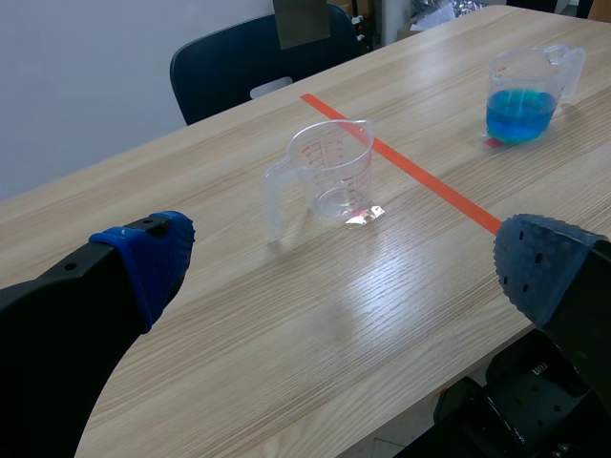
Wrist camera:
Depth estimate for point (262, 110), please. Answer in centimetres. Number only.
67.3
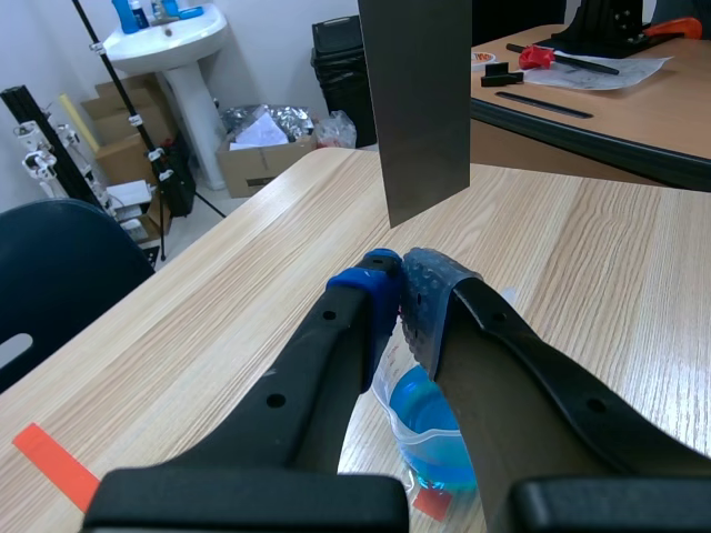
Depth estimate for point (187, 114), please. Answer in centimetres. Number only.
221.3
